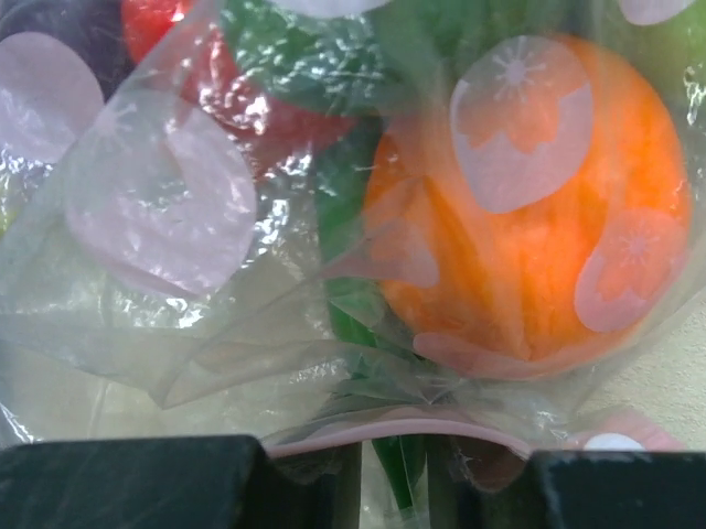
depth separation the surface at (x=511, y=215) to the surface at (x=704, y=388)	1.0 in
the surface at (x=680, y=424) observed depth	5.2 in
the surface at (x=452, y=164) camera distance	4.1 in
the surface at (x=512, y=126) camera depth	4.1 in
the surface at (x=693, y=358) observed depth	5.2 in
the surface at (x=94, y=496) depth (from camera)	1.4 in
the surface at (x=512, y=126) → the surface at (x=680, y=424) length	4.1 in
